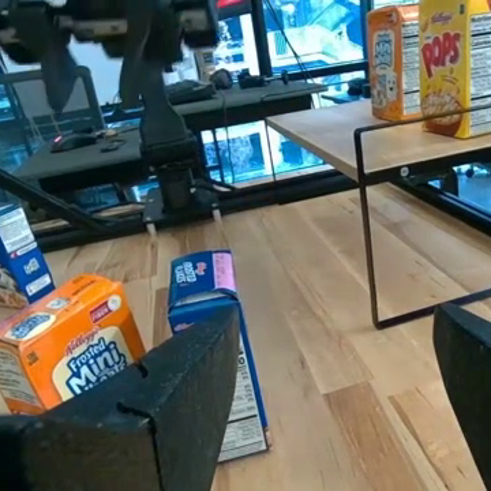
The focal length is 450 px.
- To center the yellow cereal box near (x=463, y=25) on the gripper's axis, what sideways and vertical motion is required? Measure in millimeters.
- Right 122 millimeters and up 99 millimeters
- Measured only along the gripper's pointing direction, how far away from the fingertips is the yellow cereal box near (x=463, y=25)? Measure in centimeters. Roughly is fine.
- 31 centimeters
